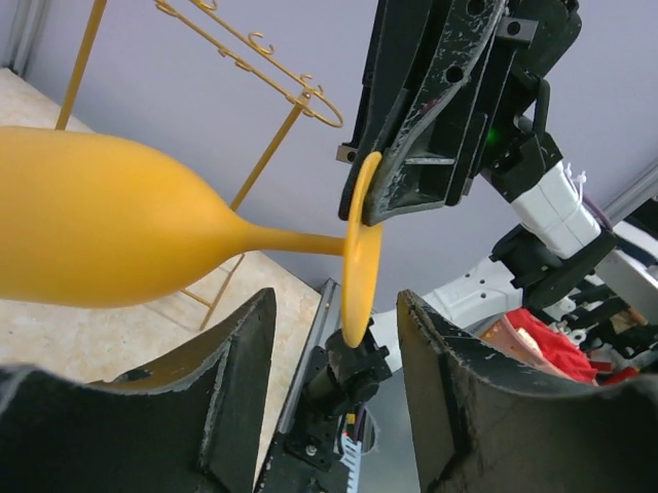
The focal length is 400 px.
<question>How far from the camera would you say point (149,158) is?</question>
<answer>154 millimetres</answer>
<question>What's the as-the-crow-flies distance from point (149,158) to point (459,389)?</question>
<answer>138 millimetres</answer>
<question>I need to know which is nearer the camera, point (459,389) or point (40,148).</question>
<answer>Point (459,389)</answer>
<question>Point (602,256) is how far from the camera?</question>
<answer>458 millimetres</answer>
<question>Work out which of point (28,176) and point (322,424) is closer to the camera.</question>
<answer>Point (28,176)</answer>
<question>Say the depth of point (96,73).</question>
<answer>757 millimetres</answer>
